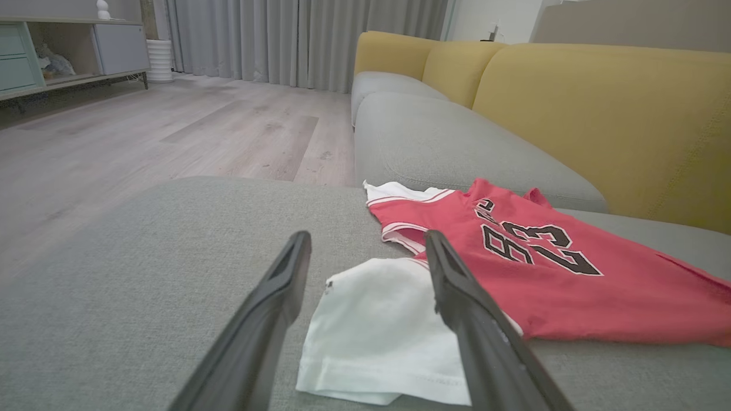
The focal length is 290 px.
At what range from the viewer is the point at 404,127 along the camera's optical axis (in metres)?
0.835

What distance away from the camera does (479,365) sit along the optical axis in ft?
0.210

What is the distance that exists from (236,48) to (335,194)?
353.7cm

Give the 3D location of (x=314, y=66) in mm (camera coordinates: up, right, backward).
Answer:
(1575, -580, -3307)

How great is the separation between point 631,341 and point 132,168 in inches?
60.36

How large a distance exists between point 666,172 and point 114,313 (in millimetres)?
922

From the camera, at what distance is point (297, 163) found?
4.634ft

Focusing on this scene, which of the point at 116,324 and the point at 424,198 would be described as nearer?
the point at 116,324

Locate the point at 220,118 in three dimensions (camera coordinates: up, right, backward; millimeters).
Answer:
(576, -954, -1910)

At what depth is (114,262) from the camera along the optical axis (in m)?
0.242

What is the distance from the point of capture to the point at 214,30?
3.080 meters

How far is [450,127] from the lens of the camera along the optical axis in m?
0.877

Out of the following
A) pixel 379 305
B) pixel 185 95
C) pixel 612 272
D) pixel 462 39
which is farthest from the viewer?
pixel 462 39

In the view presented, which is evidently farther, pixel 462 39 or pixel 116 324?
pixel 462 39

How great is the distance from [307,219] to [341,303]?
15.8 centimetres

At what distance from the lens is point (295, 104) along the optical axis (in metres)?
2.562

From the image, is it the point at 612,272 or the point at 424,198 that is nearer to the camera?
the point at 612,272

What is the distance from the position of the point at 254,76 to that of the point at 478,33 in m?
2.401

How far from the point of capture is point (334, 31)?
3.153m

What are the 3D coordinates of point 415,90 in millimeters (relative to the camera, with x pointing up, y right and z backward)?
(663, 288, -1678)

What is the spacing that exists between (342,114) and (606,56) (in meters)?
1.928

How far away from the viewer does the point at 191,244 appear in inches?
10.60

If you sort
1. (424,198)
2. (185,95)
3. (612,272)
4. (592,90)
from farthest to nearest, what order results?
(185,95), (592,90), (424,198), (612,272)
